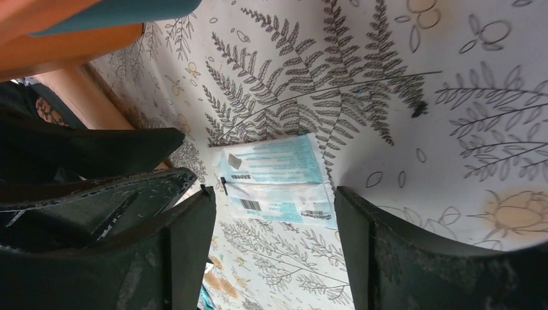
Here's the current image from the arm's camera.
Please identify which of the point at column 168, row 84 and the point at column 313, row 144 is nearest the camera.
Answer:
the point at column 313, row 144
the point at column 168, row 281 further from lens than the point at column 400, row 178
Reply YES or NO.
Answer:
NO
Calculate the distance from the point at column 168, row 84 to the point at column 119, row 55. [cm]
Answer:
approx. 7.1cm
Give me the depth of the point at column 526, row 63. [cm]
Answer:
approx. 8.2cm
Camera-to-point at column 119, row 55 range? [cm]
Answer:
approx. 24.3cm
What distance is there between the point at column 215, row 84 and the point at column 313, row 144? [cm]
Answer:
approx. 7.6cm
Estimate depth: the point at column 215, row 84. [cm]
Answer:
approx. 17.8cm
